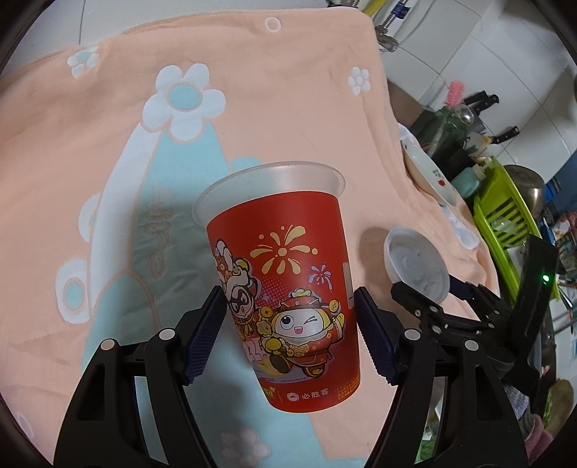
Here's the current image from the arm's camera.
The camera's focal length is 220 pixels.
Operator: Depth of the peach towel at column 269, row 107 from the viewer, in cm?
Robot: about 26 centimetres
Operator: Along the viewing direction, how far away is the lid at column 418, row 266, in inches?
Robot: about 8 inches
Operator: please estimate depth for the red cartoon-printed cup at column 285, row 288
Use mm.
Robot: about 89 millimetres
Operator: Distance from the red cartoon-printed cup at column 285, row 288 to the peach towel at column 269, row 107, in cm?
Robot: about 25 centimetres
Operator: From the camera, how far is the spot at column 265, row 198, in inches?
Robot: about 4 inches
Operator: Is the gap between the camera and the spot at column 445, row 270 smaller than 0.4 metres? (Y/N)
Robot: Y
